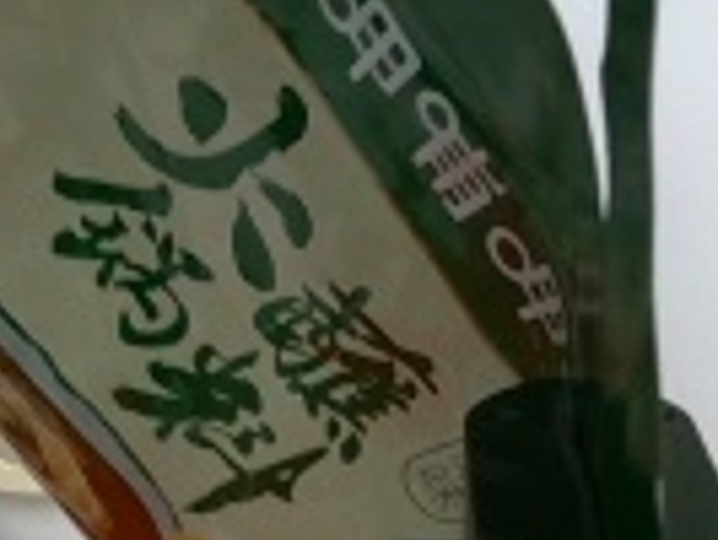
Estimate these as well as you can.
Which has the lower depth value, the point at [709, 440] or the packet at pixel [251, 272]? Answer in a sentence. Pretty sure it's the packet at pixel [251, 272].
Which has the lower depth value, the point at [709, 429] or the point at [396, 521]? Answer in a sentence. Pretty sure it's the point at [396, 521].
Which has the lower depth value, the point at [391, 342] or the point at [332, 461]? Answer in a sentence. Pretty sure it's the point at [391, 342].
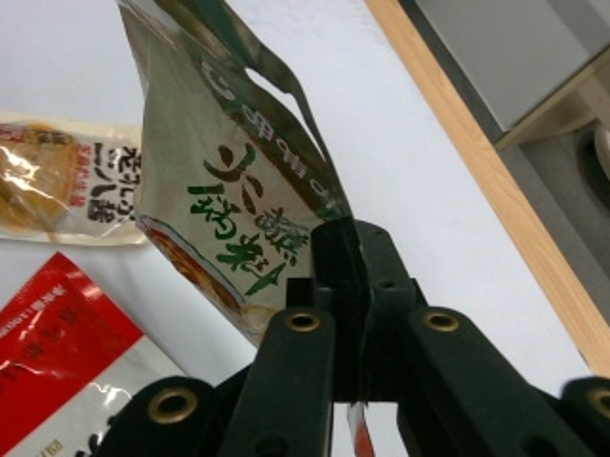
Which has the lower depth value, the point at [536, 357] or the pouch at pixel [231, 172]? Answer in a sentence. Pretty sure it's the pouch at pixel [231, 172].
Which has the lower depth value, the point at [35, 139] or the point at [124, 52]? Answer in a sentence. Pretty sure it's the point at [35, 139].
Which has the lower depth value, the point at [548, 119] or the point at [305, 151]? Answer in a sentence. Pretty sure it's the point at [305, 151].
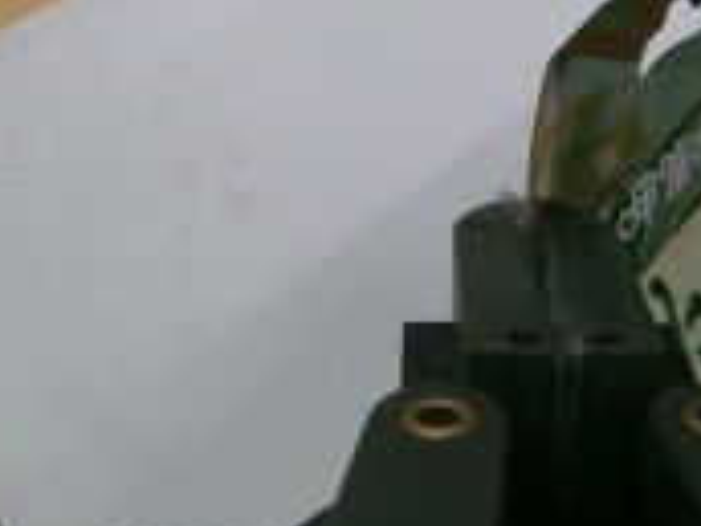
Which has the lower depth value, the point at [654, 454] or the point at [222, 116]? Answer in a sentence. Pretty sure it's the point at [654, 454].
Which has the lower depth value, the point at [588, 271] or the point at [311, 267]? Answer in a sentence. Pretty sure it's the point at [588, 271].
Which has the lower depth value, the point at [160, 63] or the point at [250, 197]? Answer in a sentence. Pretty sure it's the point at [250, 197].
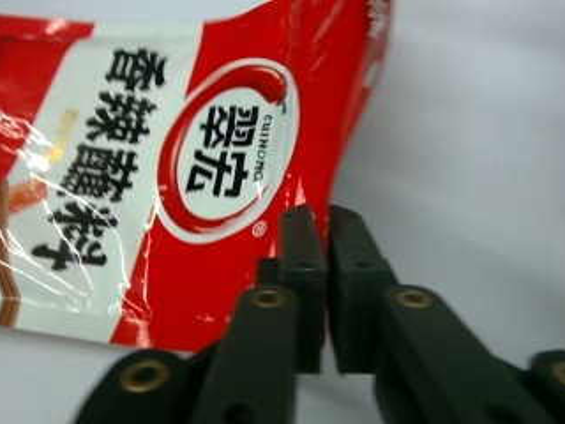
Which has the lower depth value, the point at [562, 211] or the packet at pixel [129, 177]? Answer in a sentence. Pretty sure it's the point at [562, 211].
